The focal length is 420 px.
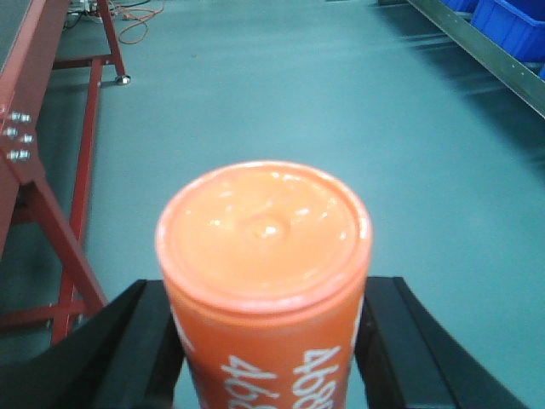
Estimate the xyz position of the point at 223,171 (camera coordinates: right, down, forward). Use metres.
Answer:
(-0.013, -0.004, 0.137)

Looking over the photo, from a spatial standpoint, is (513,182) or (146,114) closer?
(513,182)

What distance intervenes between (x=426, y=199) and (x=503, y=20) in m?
0.779

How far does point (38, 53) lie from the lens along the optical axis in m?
0.888

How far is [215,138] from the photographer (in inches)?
70.93

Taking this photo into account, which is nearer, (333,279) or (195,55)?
(333,279)

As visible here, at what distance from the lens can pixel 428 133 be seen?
186.7cm

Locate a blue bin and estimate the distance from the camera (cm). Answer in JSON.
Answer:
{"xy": [511, 20], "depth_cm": 162.5}

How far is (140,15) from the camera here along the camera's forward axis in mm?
2552

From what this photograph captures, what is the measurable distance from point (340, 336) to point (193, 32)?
2536 millimetres

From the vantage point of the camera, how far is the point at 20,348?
3.825ft

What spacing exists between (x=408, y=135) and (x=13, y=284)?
1.596m

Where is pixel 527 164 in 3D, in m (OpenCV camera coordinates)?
(1.091, -0.088, 1.743)

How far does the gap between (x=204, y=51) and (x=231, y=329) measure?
234.9 cm

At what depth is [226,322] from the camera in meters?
0.086

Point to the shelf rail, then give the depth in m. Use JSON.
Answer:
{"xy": [485, 55], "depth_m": 1.737}

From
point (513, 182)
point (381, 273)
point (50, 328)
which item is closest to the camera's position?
point (50, 328)

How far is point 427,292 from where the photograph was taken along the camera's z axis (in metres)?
1.330

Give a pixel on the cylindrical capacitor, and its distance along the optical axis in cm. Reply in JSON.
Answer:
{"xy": [265, 231], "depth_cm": 9.9}

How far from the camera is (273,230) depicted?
0.099m
